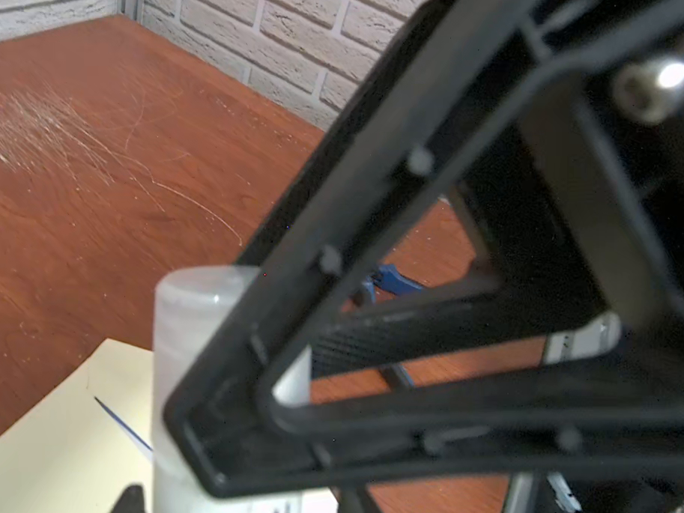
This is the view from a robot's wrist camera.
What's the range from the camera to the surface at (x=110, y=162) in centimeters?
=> 48.7 centimeters from the camera.
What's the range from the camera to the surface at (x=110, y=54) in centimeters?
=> 63.2 centimeters from the camera.
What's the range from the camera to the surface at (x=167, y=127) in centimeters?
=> 56.1 centimeters from the camera.
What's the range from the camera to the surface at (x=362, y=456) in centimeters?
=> 7.3 centimeters from the camera.
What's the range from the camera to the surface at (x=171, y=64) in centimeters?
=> 66.9 centimeters from the camera.
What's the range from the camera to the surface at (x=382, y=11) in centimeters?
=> 62.1 centimeters from the camera.
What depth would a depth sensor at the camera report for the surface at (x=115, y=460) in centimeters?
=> I'd say 30.5 centimeters.
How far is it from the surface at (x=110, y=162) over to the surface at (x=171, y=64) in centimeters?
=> Just about 24.5 centimeters.
